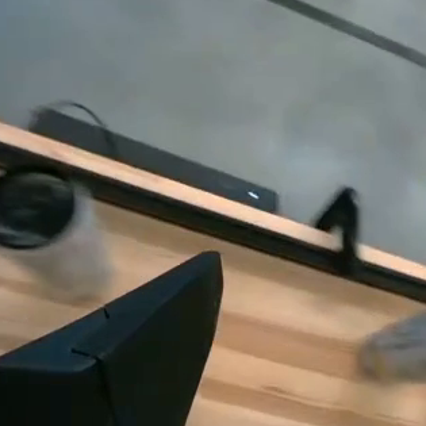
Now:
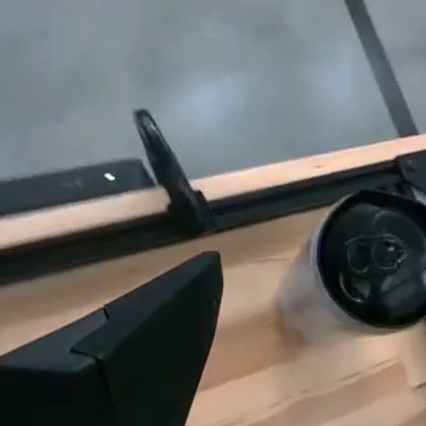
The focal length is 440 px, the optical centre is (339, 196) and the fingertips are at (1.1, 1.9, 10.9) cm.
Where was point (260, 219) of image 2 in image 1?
[380, 287]
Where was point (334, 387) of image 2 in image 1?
[371, 416]
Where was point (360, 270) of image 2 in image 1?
out of view
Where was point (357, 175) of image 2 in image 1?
out of view
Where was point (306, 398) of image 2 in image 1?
[351, 410]
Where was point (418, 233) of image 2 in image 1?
out of view
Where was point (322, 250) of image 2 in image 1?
out of view
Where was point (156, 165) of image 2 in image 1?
[346, 225]
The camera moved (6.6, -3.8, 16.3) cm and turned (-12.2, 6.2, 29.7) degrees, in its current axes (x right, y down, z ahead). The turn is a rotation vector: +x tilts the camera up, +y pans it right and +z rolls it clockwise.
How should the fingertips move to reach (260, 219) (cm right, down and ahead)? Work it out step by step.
In image 1: (380, 287)
Lens distortion: small
Corrected for the turn = (380, 287) rotated by (12.2, -6.2, -29.7) degrees = (349, 176)
Shift in x = 349 - 260 = 89 px
Pixels from centre = 349 - 339 = 10 px
Depth = (focal length * move right - pixels from centre * move ahead) / shift = (440 * 6.6 - 10 * 16.3) / 89 = (2904 - 163) / 89 = 2741 / 89 = 30.8 cm
Right of the camera = (x - centre x) * depth / focal length = (260 - 339) * 30.8 / 440 = -5.5 cm
Down from the camera = (y - centre y) * depth / focal length = (219 - 196) * 30.8 / 440 = 1.6 cm
From the fingertips = (right, down, depth) - fingertips = (-5.5, 1.6, 30.8) - (1.1, 1.9, 10.9) = (-6.6, -0.3, 19.9) cm
Between the fingers? no
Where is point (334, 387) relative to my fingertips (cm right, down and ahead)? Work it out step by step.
In image 1: (371, 416)
Lens distortion: small
Corrected for the turn = (371, 416) rotated by (12.2, -6.2, -29.7) degrees = (398, 282)
Shift in y = 282 - 387 = -105 px
Pixels from centre = 282 - 196 = 86 px
Depth = (focal length * move down - pixels from centre * move ahead) / shift = (440 * (-3.8) - 86 * 16.3) / (-105) = (-1672 - 1401.8) / (-105) = -3073.8 / (-105) = 29.3 cm
Right of the camera = (x - centre x) * depth / focal length = (334 - 339) * 29.3 / 440 = -0.3 cm
Down from the camera = (y - centre y) * depth / focal length = (387 - 196) * 29.3 / 440 = 12.7 cm
From the fingertips = (right, down, depth) - fingertips = (-0.3, 12.7, 29.3) - (1.1, 1.9, 10.9) = (-1.4, 10.8, 18.4) cm
Between the fingers? no
